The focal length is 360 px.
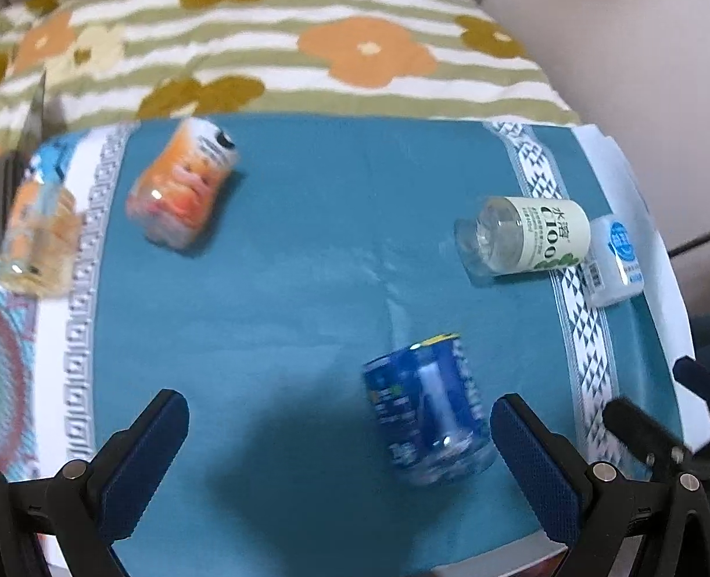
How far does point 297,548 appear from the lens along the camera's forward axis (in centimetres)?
19.3

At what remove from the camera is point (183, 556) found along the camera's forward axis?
0.17m

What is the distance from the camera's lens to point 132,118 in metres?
0.50

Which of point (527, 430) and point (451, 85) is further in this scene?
point (451, 85)

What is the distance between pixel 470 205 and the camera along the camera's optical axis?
30.8cm

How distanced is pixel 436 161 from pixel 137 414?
330 mm

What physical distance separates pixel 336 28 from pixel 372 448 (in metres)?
0.80

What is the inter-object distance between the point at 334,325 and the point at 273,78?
0.54m

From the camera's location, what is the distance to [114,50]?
21.65 inches

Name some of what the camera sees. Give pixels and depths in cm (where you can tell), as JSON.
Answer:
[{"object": "green-labelled clear cup", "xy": [527, 241]}, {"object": "yellowish clear cup", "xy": [33, 247]}, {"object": "blue cup", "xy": [429, 409], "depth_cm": 18.1}, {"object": "floral blanket", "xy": [286, 46], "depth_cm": 59.9}, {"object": "orange cup", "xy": [182, 189], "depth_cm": 20.8}]

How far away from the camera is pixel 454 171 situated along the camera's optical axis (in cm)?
31.9

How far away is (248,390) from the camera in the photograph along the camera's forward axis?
226 millimetres

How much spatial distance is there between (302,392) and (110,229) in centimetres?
20.4

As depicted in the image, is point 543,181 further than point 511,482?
Yes

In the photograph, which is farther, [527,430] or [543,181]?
[543,181]

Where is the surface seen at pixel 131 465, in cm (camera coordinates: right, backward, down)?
(-5.4, -6.7, 4.3)

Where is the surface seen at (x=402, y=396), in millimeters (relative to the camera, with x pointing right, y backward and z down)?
(26, -188, 59)

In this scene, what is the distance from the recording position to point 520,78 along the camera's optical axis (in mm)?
659
